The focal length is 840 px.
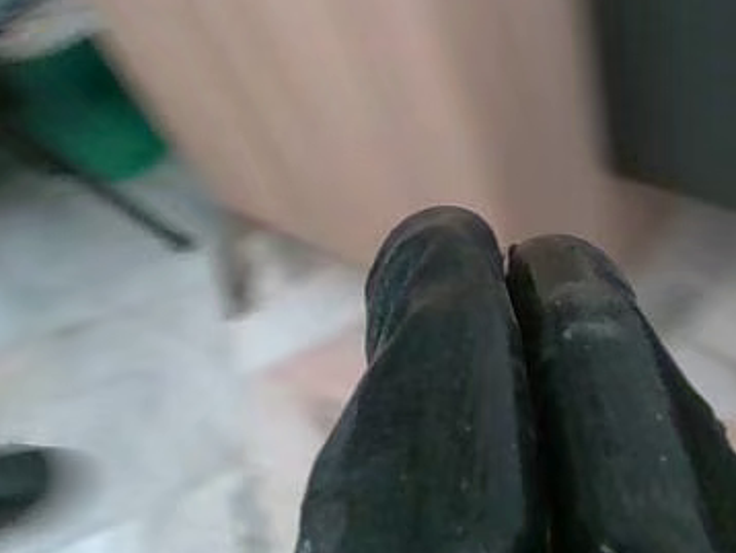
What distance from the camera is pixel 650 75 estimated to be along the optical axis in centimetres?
74.0

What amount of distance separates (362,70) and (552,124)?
0.187m

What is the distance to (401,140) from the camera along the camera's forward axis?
0.759m

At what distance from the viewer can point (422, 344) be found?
0.216 ft

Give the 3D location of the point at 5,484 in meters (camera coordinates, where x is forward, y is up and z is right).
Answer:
(0.179, -0.042, -0.074)

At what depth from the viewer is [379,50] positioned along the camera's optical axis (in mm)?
662

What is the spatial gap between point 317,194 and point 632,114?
0.366 metres

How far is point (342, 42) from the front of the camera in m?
0.693

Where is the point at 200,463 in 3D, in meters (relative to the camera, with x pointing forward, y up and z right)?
(1.071, -0.230, -0.207)

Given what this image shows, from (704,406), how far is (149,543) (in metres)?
1.049

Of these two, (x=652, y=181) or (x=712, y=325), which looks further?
(x=712, y=325)

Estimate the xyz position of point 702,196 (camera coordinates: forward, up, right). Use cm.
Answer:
(80.6, 8.0, 33.5)

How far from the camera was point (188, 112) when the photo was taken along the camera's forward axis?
3.324 ft

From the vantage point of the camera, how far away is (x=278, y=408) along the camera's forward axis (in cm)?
108.1

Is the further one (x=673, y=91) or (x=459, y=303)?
(x=673, y=91)

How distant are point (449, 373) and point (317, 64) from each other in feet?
2.345

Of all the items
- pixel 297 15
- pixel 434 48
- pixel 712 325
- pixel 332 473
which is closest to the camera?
pixel 332 473

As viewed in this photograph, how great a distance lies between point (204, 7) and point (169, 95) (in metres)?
0.230

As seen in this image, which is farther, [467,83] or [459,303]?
[467,83]

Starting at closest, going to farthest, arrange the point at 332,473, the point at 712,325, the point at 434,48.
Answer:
the point at 332,473, the point at 434,48, the point at 712,325

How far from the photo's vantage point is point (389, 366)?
0.066 meters

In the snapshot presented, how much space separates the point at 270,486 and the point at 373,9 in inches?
24.07

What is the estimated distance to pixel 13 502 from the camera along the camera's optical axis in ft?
0.586
